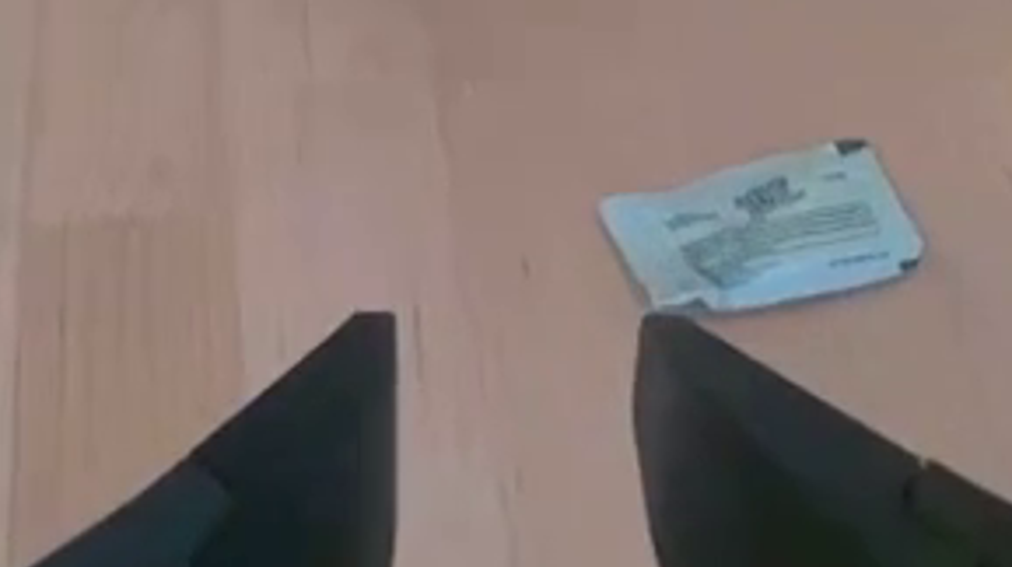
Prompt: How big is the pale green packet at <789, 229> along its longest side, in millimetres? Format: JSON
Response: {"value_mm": 58}

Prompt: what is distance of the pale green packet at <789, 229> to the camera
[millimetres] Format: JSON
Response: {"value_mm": 233}

